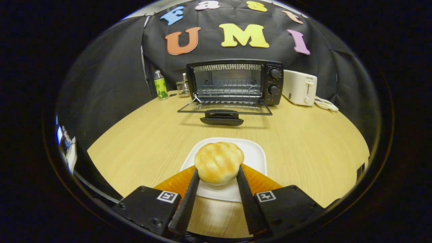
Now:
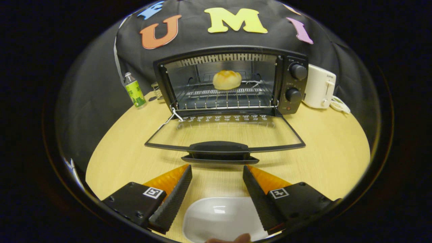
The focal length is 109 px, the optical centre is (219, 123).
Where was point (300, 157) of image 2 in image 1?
[279, 127]
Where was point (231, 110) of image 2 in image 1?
[231, 98]
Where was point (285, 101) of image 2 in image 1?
[268, 94]
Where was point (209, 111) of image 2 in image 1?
[218, 98]
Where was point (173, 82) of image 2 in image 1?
[196, 80]
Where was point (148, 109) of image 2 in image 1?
[169, 101]
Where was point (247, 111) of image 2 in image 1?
[242, 99]
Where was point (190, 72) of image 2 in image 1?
[207, 77]
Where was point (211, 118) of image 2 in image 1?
[219, 102]
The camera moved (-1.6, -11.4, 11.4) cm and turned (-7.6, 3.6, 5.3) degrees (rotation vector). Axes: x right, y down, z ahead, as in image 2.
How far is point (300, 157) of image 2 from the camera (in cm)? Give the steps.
In image 1: (279, 127)
Lens distortion: too large to triangulate
Depth: about 15.6 cm
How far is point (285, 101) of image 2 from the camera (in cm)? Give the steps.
In image 1: (268, 94)
Lens distortion: too large to triangulate
Depth: about 21.0 cm
